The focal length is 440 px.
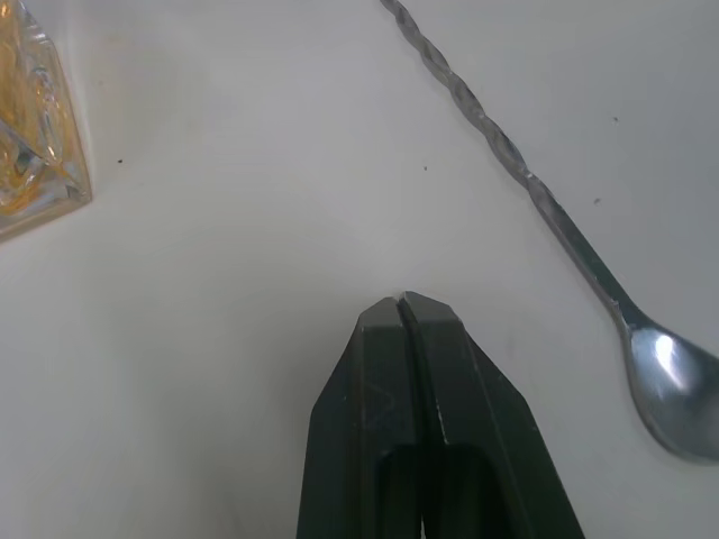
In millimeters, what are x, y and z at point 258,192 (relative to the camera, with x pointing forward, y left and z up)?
(122, 27, 21)

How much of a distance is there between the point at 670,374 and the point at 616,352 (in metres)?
0.01

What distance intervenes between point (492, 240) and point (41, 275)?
119 mm

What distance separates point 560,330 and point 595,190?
0.128ft

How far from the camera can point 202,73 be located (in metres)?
0.15

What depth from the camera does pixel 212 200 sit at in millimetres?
123

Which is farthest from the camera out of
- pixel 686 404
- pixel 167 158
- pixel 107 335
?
pixel 167 158

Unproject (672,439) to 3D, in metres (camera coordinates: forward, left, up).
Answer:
(0.083, -0.060, -0.033)

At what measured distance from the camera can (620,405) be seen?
8.7 cm

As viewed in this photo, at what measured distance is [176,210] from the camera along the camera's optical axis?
0.404ft

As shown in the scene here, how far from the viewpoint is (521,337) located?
0.10 metres

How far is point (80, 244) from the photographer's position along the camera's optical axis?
4.82 inches

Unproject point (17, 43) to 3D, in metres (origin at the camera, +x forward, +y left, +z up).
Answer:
(0.138, 0.107, 0.070)

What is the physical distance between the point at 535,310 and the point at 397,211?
1.61 inches

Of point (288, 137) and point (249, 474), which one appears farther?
point (288, 137)

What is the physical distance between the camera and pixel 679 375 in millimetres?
88

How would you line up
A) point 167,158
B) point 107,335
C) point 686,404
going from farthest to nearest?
point 167,158
point 107,335
point 686,404

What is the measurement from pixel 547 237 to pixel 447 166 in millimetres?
32

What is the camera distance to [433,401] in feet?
0.20

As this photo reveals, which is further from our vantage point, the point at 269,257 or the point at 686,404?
the point at 269,257

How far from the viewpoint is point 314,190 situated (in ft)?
0.39

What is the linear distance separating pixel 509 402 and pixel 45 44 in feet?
0.65
